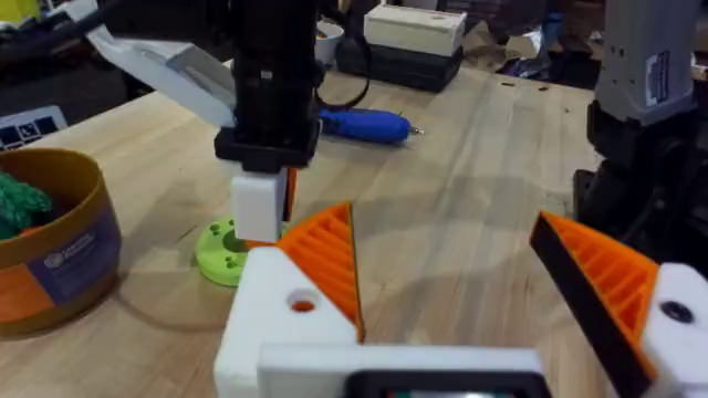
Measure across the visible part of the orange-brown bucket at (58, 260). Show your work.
Real size ≈ 14.9 cm
Opposite edges: (60, 149), (60, 322)
Size in the image = 322 - 149 = 173 px
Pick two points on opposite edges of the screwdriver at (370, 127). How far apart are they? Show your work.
Real size ≈ 4.5 cm
Opposite edges: (369, 140), (373, 110)
Size in the image = √((373 - 369)² + (140 - 110)²) = 30 px
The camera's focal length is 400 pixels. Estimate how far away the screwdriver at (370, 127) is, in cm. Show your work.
Distance from the camera = focal length · real size / size in the image = 400 · 4.5 / 30 = 60.0 cm
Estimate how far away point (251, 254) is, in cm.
15.0
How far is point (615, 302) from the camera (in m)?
0.156
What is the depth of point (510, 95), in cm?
80.4
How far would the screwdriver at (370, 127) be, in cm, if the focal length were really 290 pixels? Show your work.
Distance from the camera = focal length · real size / size in the image = 290 · 4.5 / 30 = 43.5 cm
